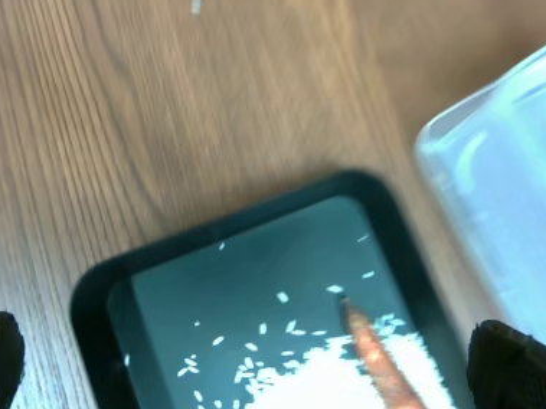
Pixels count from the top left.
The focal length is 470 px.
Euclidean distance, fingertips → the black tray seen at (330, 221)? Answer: 8.0 inches
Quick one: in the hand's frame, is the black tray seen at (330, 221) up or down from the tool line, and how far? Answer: 3.2 inches down
